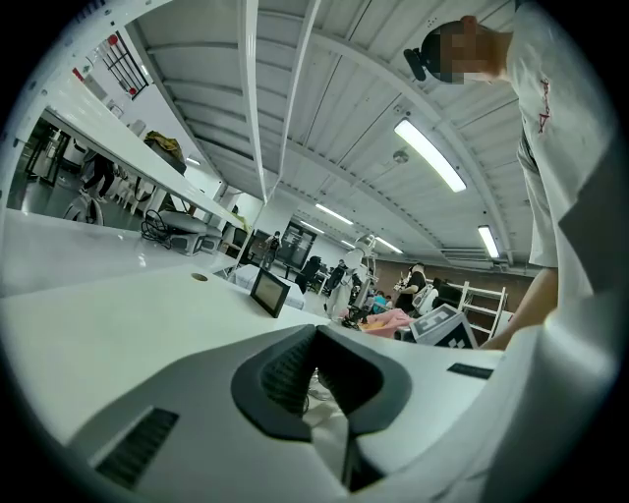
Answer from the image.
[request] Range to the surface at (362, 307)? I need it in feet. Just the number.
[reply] 1.8
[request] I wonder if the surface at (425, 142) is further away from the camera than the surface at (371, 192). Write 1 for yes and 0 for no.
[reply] 0
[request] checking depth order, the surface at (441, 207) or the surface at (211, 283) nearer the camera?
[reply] surface at (211, 283)
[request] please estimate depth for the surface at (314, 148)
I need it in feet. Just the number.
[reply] 8.0
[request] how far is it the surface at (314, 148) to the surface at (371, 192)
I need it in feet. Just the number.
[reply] 4.6
